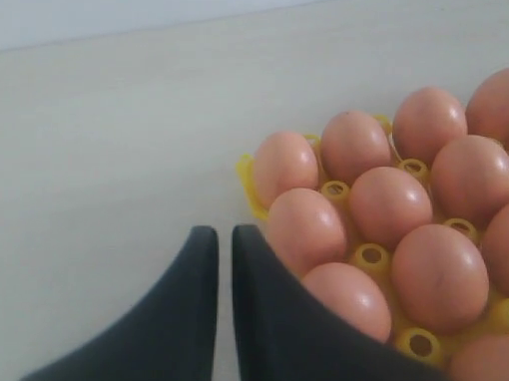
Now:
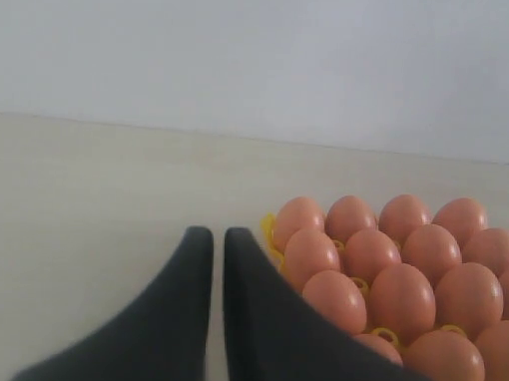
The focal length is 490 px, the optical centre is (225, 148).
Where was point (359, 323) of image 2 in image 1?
[381, 329]
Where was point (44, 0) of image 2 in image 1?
out of view
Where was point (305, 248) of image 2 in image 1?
[296, 223]
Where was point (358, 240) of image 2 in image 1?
[367, 189]
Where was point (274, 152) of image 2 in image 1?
[252, 36]
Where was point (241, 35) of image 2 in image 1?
out of view
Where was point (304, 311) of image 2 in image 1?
on the gripper
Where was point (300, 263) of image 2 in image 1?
[292, 245]
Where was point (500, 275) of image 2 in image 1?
out of view
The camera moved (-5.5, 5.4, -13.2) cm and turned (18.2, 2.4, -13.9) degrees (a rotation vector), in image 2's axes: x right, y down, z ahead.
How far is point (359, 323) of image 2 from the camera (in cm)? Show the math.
Match in image 1: (381, 329)
Lens distortion: small
With the camera's turn undone = (381, 329) rotated by (-18.2, -2.4, 13.9) degrees = (310, 572)
Parallax in y = 572 - 323 = 249 px
Pixels from centre = 572 - 148 = 424 px
Depth = (focal length × move down - pixels from centre × move ahead) / parallax = (490 × 5.4 - 424 × (-13.2)) / 249 = (2646 - (-5596.8)) / 249 = 8242.8 / 249 = 33.1 cm
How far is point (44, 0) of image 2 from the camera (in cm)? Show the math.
Match in image 1: out of view, so can't triangulate
Depth ≈ 63.4 cm
